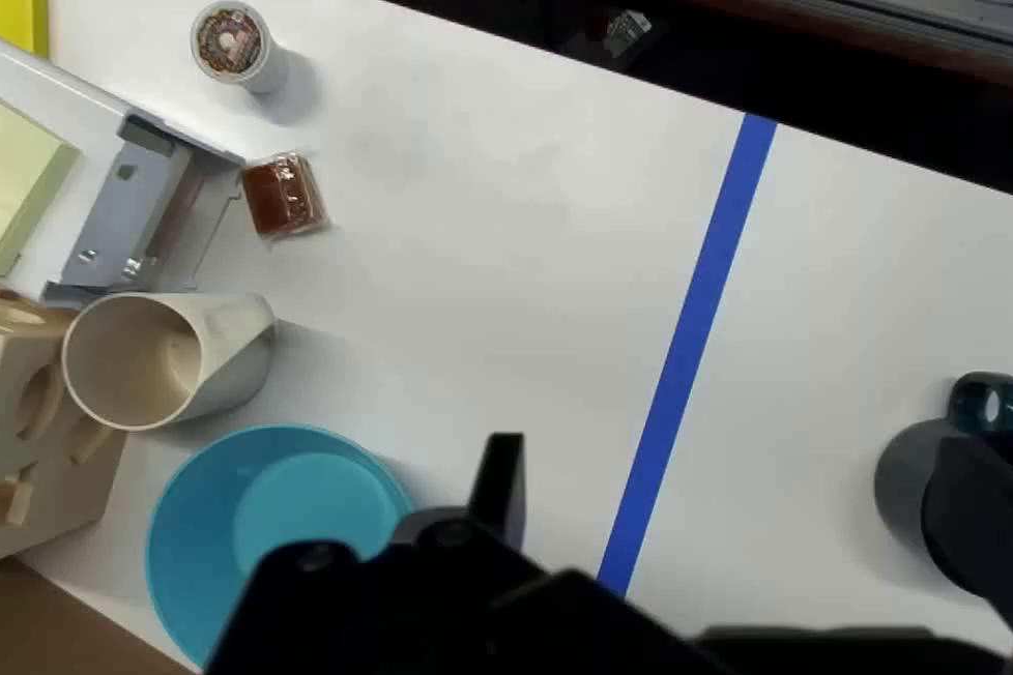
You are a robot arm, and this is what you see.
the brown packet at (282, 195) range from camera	53.7 cm.
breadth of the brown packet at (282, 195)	5.2 cm.
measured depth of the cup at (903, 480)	48.6 cm.
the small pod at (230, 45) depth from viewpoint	50.6 cm.
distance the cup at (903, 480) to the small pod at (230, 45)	52.6 cm.
